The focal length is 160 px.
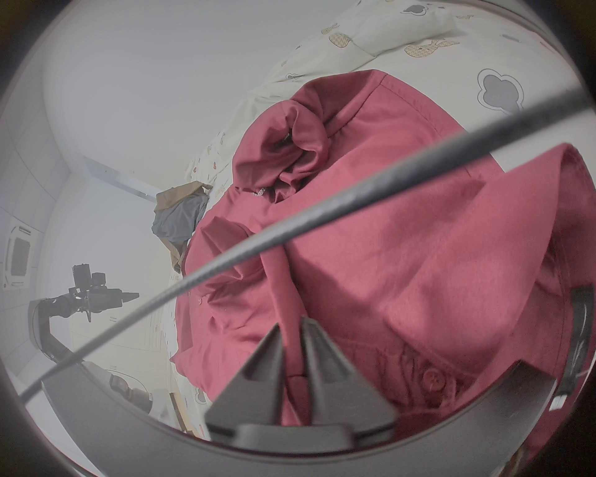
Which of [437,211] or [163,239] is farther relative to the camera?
[163,239]

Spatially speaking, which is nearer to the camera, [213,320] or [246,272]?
[246,272]

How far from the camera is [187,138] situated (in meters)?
1.025

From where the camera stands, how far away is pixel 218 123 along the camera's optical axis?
0.907m

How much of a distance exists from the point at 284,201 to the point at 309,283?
10.3cm

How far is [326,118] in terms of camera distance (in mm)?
151

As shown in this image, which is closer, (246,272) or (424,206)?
(424,206)

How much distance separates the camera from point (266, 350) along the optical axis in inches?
2.63

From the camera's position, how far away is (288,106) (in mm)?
113

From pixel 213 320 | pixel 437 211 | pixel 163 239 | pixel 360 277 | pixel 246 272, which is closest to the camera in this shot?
pixel 437 211

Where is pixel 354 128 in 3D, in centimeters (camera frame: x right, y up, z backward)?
(5.7, 11.0, -13.6)

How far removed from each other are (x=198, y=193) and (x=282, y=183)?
2.179 ft

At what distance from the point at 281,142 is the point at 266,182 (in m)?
0.046

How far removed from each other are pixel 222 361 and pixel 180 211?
67.0cm

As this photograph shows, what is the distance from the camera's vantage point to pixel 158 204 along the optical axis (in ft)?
1.950

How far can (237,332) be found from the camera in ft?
0.467

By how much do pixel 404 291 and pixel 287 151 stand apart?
0.146 meters

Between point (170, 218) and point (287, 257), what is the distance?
718 millimetres

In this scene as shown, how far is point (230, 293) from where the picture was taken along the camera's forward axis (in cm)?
15.7

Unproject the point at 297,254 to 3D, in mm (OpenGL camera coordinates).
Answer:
(0, -11, -122)

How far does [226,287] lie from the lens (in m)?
0.158

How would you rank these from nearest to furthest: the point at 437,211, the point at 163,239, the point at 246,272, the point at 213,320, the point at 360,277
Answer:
the point at 437,211 → the point at 360,277 → the point at 246,272 → the point at 213,320 → the point at 163,239

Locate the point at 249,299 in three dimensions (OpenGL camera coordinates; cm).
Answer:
(-4.5, -5.7, -14.5)
